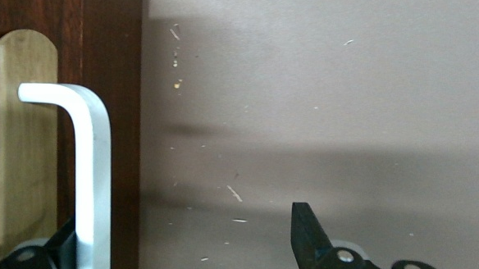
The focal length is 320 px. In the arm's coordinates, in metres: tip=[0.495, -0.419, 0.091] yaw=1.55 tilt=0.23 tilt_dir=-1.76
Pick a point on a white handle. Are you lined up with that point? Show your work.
White handle: pixel (82, 103)
Going straight down, the gripper lands at: (234, 159)
Gap right in the picture ≈ -0.030 m
Gap up in the picture ≈ 0.060 m
Picture right, in the arm's axes = (cos(yaw), sin(yaw)) = (cos(1.55), sin(1.55)) = (0.021, 1.000)
Picture up, in the arm's axes = (-sin(yaw), cos(yaw)) = (-1.000, 0.021)
Move = gap right · picture right + gap up · picture up = -0.030 · (0.021, 1.000) + 0.060 · (-1.000, 0.021) = (-0.061, -0.029) m
Target = tip + move = (0.495, -0.419) + (-0.061, -0.029) = (0.434, -0.448) m
Length of the move = √((-0.061)² + (-0.029)²) = 0.068 m
Lined up (within 0.02 m)? 0.068 ≥ 0.02, so no
